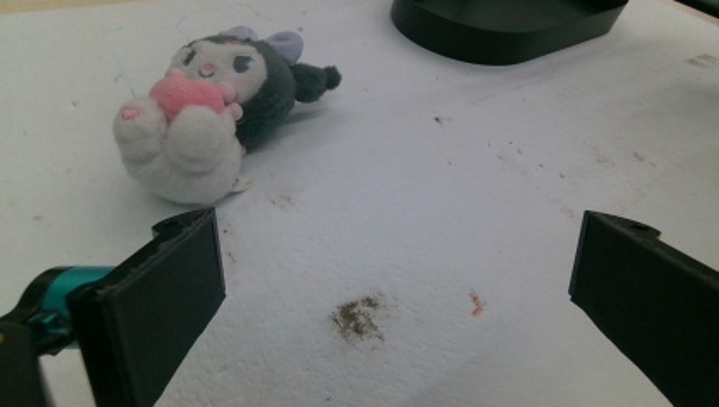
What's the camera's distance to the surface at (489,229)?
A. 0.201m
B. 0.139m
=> A.
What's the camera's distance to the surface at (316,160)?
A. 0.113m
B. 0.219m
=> B.
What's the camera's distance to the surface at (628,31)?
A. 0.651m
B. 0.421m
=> B.
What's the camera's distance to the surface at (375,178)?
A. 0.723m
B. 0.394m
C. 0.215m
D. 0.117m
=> C.
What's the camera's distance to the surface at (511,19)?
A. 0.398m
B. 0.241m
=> A.
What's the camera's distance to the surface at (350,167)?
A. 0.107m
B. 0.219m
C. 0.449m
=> B.
